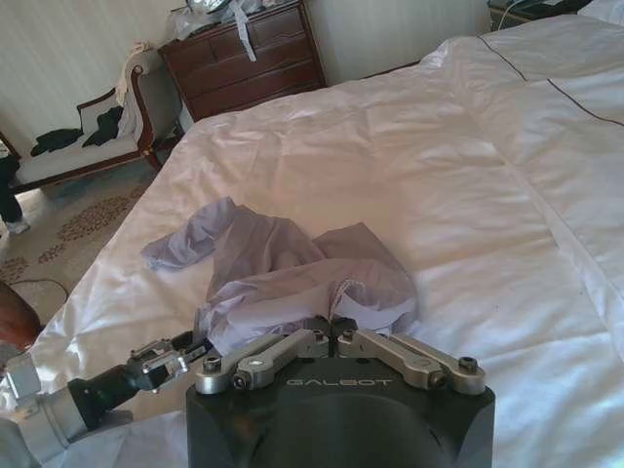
<question>Compute the depth of the spot at pixel (350, 52) in camera coordinates.</question>
<answer>Approximately 3.35 metres</answer>
<question>Which object lies further away from the lens, the spot at pixel (262, 254) or the spot at pixel (88, 134)?</question>
<answer>The spot at pixel (88, 134)</answer>
<question>distance the spot at pixel (350, 52) and the spot at pixel (146, 180)</question>
<answer>Approximately 2.10 metres</answer>
<question>Compare the depth of the spot at pixel (124, 271) and the spot at pixel (392, 41); which is closer to the camera?</question>
<answer>The spot at pixel (124, 271)</answer>
<question>Looking at this photo, is the spot at pixel (146, 180) or the spot at pixel (64, 367) farther from where the picture was taken?</question>
<answer>The spot at pixel (146, 180)</answer>
<question>Next, the distance between the spot at pixel (262, 254) and the spot at pixel (124, 271).</question>
<answer>Approximately 0.40 metres</answer>
<question>Find the real distance, not the image one, between the spot at pixel (392, 41) and the spot at pixel (64, 367).</question>
<answer>Approximately 3.44 metres</answer>
